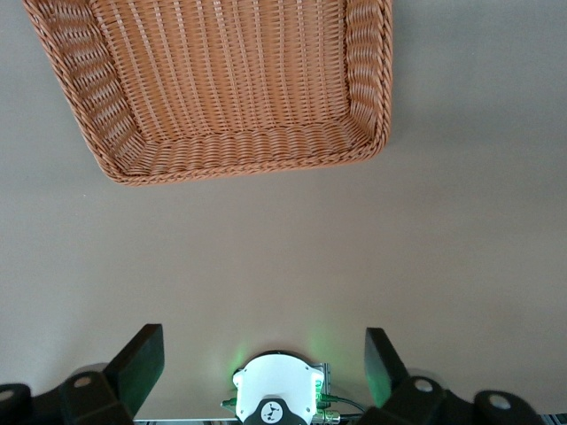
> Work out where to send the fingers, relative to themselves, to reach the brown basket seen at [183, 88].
The fingertips need to go 0.11 metres left, 0.19 metres up and 0.27 metres forward.
